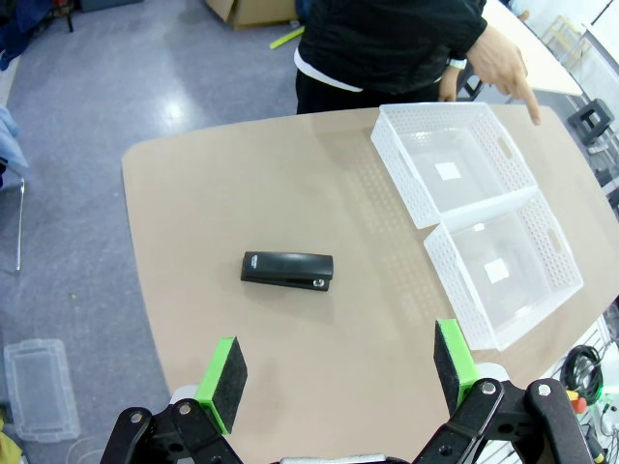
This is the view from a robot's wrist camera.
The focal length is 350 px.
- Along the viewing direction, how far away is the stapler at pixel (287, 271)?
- approx. 42.7 cm
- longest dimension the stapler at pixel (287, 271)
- approx. 11.3 cm
